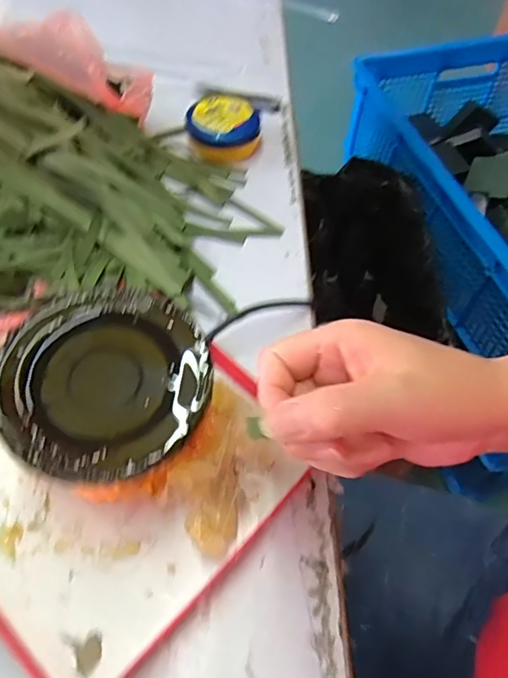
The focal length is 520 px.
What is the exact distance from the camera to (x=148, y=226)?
42.0 centimetres

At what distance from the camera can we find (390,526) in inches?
17.59

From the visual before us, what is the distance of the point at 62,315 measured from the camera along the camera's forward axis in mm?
297

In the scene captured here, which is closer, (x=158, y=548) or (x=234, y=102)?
(x=158, y=548)

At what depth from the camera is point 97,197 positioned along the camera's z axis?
1.407 ft

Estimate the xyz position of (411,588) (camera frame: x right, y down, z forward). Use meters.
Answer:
(0.125, 0.198, 0.421)

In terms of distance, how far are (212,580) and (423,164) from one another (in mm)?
800

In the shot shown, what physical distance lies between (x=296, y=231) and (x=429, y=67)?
2.858 ft

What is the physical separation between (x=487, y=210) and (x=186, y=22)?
666 millimetres

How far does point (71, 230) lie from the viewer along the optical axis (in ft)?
1.400

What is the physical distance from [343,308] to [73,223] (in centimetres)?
72.6

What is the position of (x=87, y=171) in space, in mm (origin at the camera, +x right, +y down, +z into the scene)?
(-138, -139, 421)

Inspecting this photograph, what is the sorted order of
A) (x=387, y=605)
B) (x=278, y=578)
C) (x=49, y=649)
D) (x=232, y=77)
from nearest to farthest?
(x=49, y=649)
(x=278, y=578)
(x=387, y=605)
(x=232, y=77)

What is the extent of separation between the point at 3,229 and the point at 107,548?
10.74 inches

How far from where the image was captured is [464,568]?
429 millimetres

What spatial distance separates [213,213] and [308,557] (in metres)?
0.295

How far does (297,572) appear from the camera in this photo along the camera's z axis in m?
0.304

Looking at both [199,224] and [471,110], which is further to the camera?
[471,110]

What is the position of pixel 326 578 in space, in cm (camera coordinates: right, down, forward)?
(4.1, 13.7, 30.2)

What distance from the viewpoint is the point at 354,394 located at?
0.225 m

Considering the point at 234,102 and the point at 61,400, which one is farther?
the point at 234,102

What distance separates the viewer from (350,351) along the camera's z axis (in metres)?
0.244

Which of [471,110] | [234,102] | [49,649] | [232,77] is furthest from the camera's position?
[471,110]
